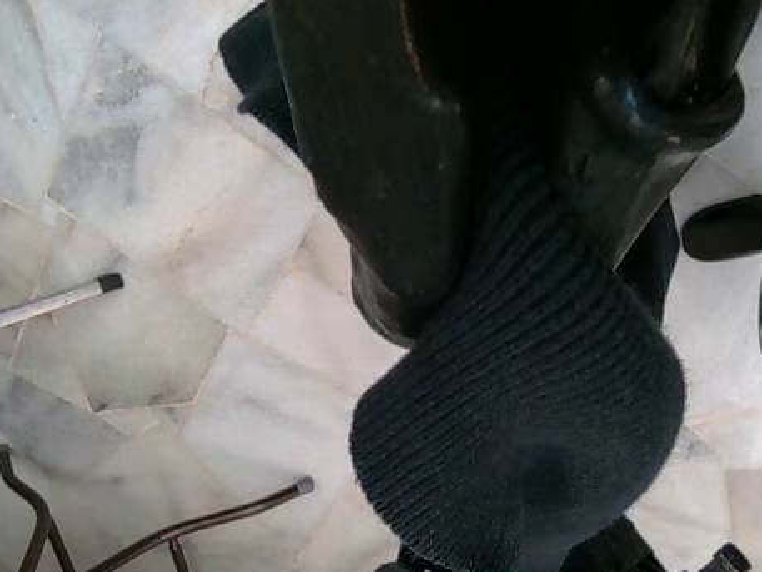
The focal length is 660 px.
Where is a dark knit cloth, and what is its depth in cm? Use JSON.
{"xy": [526, 421], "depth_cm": 6.9}
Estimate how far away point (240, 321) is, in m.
0.988
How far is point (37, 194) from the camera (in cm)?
96.5
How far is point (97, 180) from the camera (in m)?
0.937
